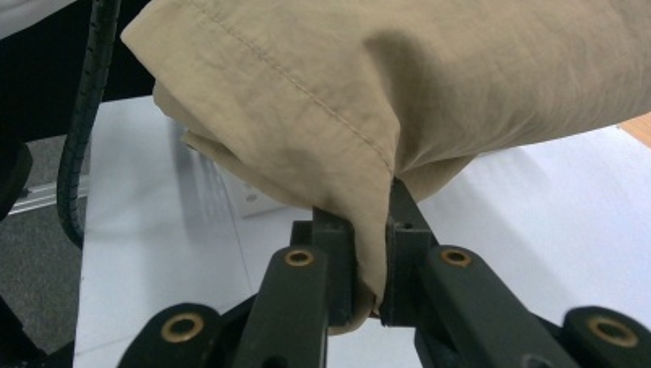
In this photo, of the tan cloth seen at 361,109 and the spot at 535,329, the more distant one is the tan cloth seen at 361,109.
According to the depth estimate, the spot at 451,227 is 27.1 cm from the camera.
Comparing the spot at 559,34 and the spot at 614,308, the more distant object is the spot at 614,308.
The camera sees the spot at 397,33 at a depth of 8.6 cm.
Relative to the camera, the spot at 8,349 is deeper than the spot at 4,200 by 10.0 cm.
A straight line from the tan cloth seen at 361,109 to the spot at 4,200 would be 27.4 cm long.
